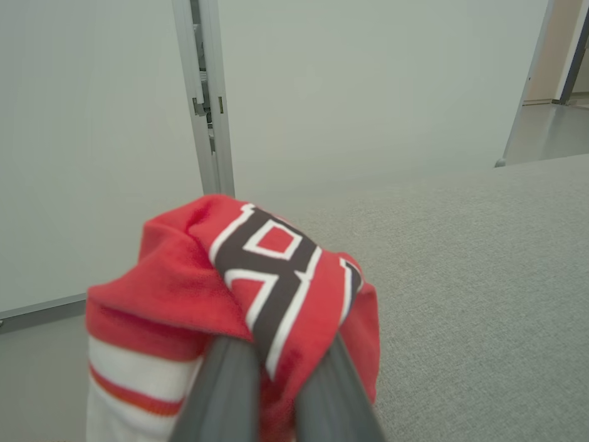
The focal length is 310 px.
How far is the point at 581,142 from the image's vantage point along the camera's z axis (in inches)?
84.69

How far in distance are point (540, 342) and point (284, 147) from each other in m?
0.624

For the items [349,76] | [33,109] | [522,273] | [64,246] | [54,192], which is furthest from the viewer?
[349,76]

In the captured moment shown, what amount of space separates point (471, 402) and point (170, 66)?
0.686m

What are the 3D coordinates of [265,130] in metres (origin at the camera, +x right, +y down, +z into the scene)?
(-0.068, -0.215, 0.731)

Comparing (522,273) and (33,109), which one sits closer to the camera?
(522,273)

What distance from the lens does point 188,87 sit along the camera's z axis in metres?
0.624

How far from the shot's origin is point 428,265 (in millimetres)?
345

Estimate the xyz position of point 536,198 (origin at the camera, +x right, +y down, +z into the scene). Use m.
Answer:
(0.361, -0.034, 0.484)

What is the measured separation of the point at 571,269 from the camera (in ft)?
1.085

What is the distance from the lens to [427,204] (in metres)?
0.472

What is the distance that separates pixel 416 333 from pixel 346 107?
64.6 centimetres

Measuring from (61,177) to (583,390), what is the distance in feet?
2.652

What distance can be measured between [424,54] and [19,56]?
2.934ft

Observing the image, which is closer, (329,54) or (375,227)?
(375,227)

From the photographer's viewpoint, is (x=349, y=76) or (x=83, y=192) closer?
(x=83, y=192)

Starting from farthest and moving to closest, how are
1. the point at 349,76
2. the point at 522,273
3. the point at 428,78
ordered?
the point at 428,78 > the point at 349,76 > the point at 522,273

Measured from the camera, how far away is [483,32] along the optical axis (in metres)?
0.858

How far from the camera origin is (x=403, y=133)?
897mm

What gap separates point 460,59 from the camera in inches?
34.13

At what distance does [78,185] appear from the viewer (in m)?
0.611

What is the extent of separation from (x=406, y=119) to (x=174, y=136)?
625mm

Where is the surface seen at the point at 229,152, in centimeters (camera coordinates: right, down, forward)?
(-15.3, -16.3, 71.6)
